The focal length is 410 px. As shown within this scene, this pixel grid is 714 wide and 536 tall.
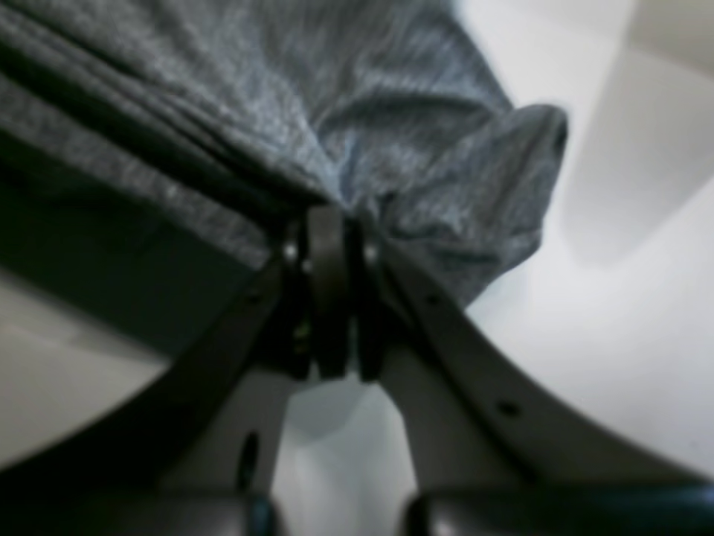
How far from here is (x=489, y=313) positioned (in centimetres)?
23.9

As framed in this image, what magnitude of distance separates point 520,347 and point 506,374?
200 mm

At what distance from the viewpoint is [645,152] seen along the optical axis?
28.6 cm

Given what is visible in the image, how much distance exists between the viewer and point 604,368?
270mm

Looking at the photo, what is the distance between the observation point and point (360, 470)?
20.9cm

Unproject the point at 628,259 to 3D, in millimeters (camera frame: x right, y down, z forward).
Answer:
(184, -6, 280)

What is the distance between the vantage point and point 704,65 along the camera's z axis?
1.006 ft

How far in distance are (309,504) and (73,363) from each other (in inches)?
4.93

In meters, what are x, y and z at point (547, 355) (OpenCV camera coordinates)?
(0.117, 0.054, 0.254)

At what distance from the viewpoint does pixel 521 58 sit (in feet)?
0.811

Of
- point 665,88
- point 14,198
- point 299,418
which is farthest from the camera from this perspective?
point 665,88

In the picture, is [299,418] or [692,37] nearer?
[299,418]

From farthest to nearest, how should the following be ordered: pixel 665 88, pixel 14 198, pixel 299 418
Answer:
pixel 665 88 > pixel 299 418 > pixel 14 198

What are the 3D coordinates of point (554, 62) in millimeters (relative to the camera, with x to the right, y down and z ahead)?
(123, -128, 256)

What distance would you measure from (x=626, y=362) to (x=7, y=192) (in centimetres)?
34.9

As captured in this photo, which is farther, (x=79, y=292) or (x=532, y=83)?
(x=532, y=83)

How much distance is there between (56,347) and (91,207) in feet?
0.191

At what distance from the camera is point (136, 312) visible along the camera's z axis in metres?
0.161

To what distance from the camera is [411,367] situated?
0.080 meters

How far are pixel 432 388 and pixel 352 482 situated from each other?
16.4 cm

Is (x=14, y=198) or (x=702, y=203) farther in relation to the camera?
(x=702, y=203)

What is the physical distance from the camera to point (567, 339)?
0.260 m
